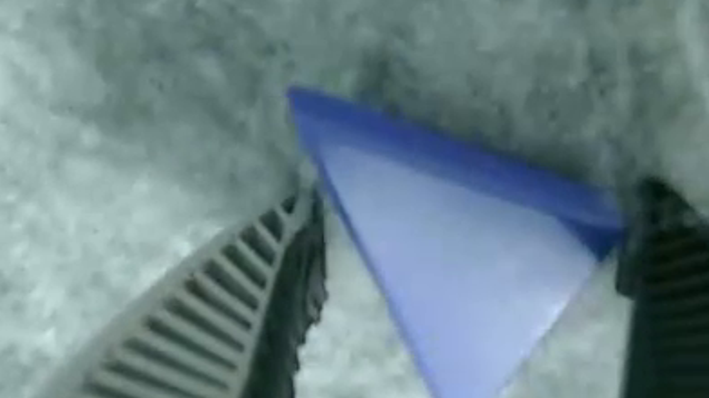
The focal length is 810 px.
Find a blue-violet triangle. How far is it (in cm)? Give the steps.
Pixel: (456, 254)
Edge pixels: (367, 266), (549, 170)
Size in pixels = sqrt((549 - 367)**2 + (266 - 170)**2) = 206 px
Real size ~ 2.8 cm
Distance = focal length * real size / size in pixels = 810 * 2.8 / 206 = 11.0 cm
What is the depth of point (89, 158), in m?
0.11
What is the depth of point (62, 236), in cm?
11.5
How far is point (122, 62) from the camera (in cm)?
10.3
